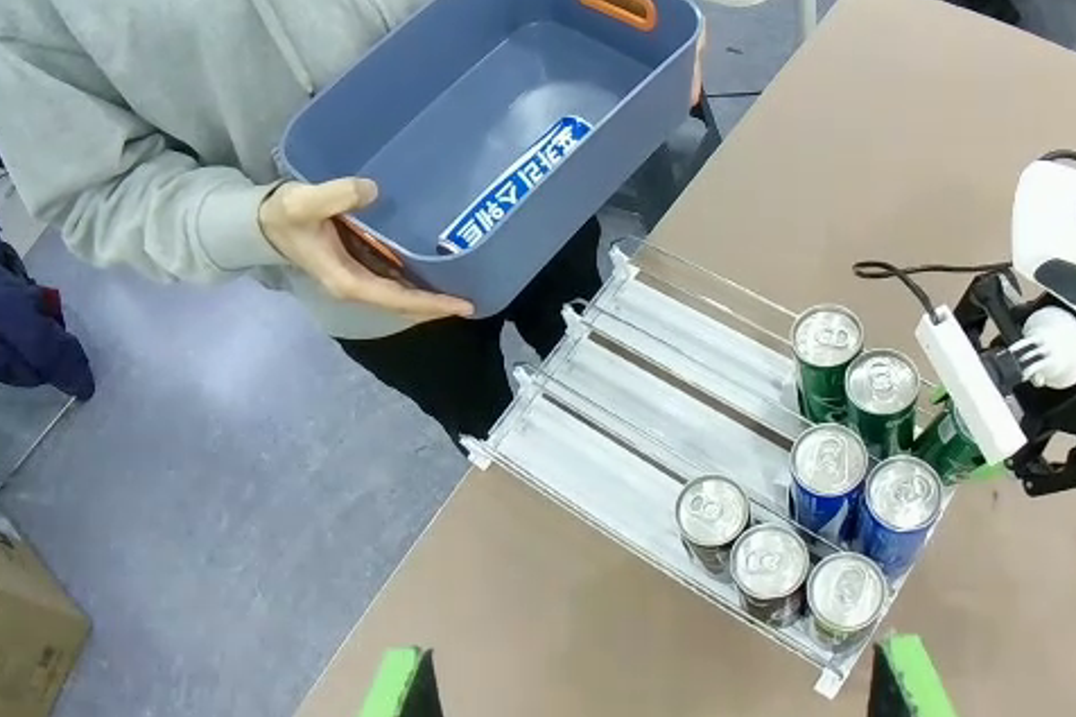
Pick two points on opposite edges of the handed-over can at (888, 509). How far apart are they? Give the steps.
Real span ≈ 4.6 cm
Endpoints: (864, 498), (927, 529)
Span in the image = sqrt((927 - 864)^2 + (529 - 498)^2) = 70 px
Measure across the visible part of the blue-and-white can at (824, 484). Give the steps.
Real span ≈ 4.5 cm
Endpoints: (792, 484), (860, 484)
Span in the image = 860 - 792 = 68 px
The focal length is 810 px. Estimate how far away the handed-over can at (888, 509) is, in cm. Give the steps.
Depth = focal length * real span / span in the image = 810 * 4.6 / 70 = 53.2 cm
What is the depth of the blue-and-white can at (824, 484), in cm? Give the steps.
Depth = focal length * real span / span in the image = 810 * 4.5 / 68 = 53.6 cm
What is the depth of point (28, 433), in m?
2.03
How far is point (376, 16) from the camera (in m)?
0.57
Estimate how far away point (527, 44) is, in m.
0.65
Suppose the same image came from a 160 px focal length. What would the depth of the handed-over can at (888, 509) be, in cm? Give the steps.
Depth = focal length * real span / span in the image = 160 * 4.6 / 70 = 10.5 cm
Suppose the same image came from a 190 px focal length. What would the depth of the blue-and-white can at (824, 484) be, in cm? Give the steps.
Depth = focal length * real span / span in the image = 190 * 4.5 / 68 = 12.6 cm
